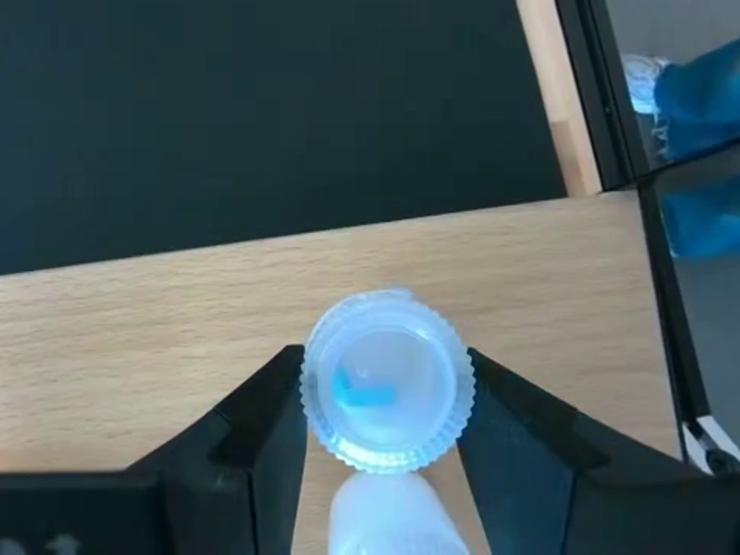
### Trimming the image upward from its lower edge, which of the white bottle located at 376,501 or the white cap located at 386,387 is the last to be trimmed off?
the white cap

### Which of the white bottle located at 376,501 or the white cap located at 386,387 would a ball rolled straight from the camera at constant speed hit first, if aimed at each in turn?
the white cap

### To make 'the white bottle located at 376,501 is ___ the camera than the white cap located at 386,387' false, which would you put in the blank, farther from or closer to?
closer to

